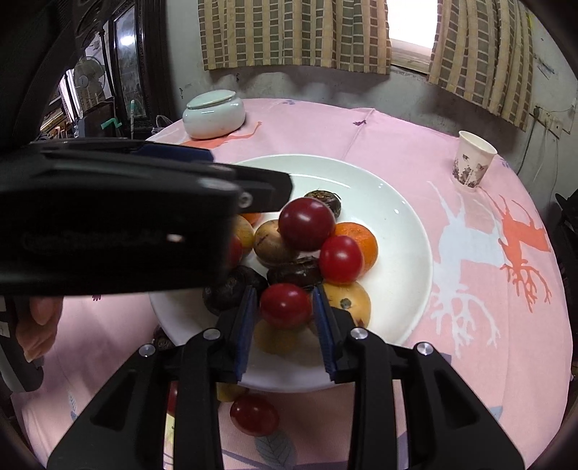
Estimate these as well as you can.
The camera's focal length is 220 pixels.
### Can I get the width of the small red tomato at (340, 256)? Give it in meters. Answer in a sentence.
To fit around the small red tomato at (340, 256), the fingers should spread 0.028 m.

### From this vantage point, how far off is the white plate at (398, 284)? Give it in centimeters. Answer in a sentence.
The depth of the white plate at (398, 284) is 16.7 cm.

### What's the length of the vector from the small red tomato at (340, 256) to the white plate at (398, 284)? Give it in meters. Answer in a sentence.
The estimated distance from the white plate at (398, 284) to the small red tomato at (340, 256) is 0.076 m.

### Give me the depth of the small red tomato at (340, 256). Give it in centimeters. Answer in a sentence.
The depth of the small red tomato at (340, 256) is 13.3 cm.

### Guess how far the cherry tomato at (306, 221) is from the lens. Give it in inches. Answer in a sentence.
Seen from the camera, the cherry tomato at (306, 221) lies at a depth of 5.9 in.

